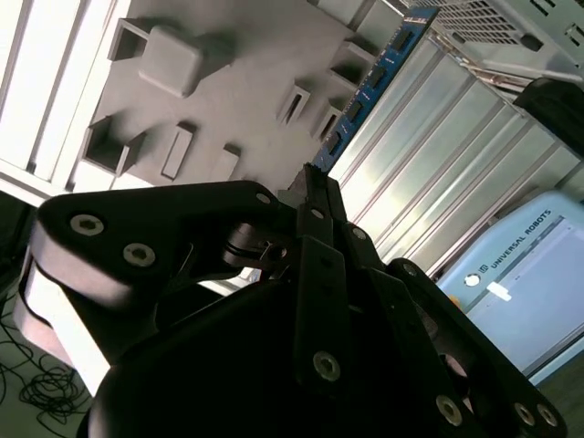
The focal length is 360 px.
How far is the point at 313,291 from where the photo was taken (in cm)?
8.1

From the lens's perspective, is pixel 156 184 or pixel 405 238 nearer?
pixel 156 184

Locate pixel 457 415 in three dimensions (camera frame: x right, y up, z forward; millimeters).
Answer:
(31, -37, 67)

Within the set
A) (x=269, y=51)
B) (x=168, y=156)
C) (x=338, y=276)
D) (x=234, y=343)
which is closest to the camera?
(x=234, y=343)

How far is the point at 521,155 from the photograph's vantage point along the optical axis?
363mm

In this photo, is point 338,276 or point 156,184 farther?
point 156,184

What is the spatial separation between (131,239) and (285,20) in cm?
28.4

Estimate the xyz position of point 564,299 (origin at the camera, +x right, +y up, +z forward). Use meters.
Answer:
(0.325, -0.099, 0.425)

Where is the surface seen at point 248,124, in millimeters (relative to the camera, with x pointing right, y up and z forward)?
(-40, 87, 341)

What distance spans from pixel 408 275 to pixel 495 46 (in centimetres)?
17.6

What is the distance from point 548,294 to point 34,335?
496mm

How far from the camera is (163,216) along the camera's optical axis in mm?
85

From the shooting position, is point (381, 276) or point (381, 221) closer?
point (381, 276)

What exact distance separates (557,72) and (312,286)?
0.638 ft

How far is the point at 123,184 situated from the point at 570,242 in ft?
1.570

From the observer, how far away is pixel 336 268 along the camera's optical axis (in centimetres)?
9.3

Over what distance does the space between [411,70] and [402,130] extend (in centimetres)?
5.5

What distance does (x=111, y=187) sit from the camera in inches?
14.94

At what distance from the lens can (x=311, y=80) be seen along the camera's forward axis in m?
0.323

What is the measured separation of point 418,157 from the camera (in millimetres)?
362

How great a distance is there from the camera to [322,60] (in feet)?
1.036

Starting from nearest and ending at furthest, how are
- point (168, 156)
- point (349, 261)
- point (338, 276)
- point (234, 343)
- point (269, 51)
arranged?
point (234, 343) → point (338, 276) → point (349, 261) → point (269, 51) → point (168, 156)

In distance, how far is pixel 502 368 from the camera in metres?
0.093
